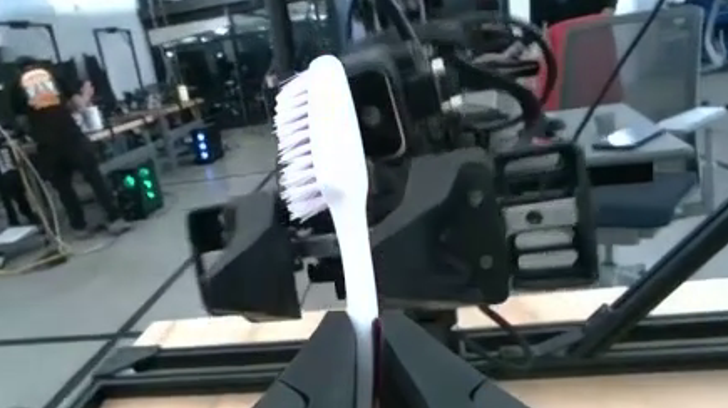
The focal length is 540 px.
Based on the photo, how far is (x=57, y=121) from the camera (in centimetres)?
391.0

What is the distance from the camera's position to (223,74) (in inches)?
217.07

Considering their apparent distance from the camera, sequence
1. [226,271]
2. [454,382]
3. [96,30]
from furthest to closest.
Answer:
[96,30] > [226,271] > [454,382]

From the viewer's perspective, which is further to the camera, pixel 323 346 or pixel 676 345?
pixel 676 345

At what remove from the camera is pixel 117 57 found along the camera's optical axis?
510.1 centimetres

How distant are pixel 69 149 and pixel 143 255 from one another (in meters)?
1.126

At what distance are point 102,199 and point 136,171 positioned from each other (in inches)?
17.50

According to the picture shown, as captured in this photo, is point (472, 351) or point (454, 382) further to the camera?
point (472, 351)

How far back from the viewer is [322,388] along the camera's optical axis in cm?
7.1

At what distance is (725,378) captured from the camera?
0.493m

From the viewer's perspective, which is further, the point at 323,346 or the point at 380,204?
the point at 380,204

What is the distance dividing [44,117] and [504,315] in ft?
13.780

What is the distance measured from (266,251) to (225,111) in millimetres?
5680

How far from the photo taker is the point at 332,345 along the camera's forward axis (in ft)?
0.284

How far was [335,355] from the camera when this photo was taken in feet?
0.270

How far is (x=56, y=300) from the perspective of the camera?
9.953ft

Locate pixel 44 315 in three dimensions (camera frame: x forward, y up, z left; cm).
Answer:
(284.0, -62.4, 180.2)

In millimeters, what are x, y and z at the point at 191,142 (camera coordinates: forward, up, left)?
(5591, 643, 1823)

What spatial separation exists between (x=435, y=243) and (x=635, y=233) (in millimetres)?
1789

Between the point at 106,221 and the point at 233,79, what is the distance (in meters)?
2.066

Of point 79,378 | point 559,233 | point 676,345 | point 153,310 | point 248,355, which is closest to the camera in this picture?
point 559,233

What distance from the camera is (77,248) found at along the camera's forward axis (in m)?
3.979

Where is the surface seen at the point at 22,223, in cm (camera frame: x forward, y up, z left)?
(422.6, -15.4, 284.8)
